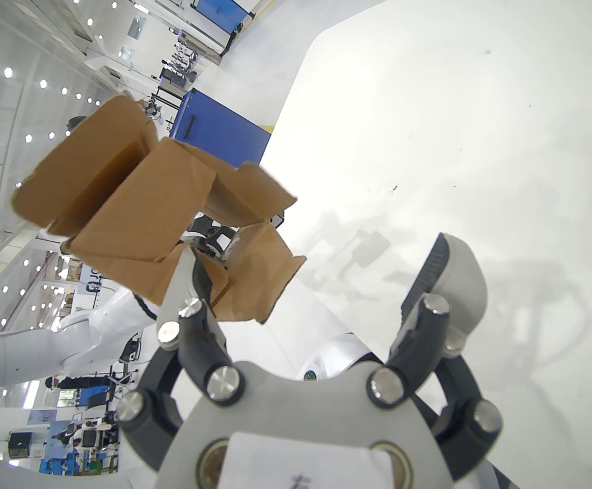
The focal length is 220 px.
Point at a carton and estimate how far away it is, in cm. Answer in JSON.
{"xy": [124, 211], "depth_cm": 11.5}
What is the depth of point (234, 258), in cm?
17.3
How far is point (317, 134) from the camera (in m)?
0.49
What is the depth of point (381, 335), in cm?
27.7
